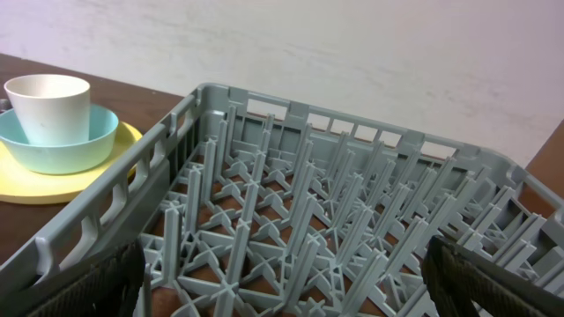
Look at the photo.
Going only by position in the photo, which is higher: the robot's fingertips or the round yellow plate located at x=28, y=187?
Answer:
In the photo, the round yellow plate located at x=28, y=187 appears higher than the robot's fingertips.
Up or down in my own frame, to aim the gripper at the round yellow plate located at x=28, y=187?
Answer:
In the gripper frame, the vertical direction toward the round yellow plate located at x=28, y=187 is down.
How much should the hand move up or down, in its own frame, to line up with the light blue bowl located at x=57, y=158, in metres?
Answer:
In the tool frame, the vertical correction needed to align with the light blue bowl located at x=57, y=158 is 0.056 metres down.
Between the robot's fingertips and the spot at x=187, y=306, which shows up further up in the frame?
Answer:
The robot's fingertips are further up in the frame.
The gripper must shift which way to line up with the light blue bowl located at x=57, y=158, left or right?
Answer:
left
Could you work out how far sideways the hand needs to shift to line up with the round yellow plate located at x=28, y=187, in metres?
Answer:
0.264 metres left to line up with the round yellow plate located at x=28, y=187.
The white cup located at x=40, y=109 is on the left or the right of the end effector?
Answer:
Left, no doubt.
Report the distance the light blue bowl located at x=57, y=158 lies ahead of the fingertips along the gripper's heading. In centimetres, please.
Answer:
20.0 centimetres ahead.
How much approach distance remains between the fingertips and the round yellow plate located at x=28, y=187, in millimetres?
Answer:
I'd say 183 millimetres.
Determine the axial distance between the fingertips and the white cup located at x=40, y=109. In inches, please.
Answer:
Roughly 8.6 inches.
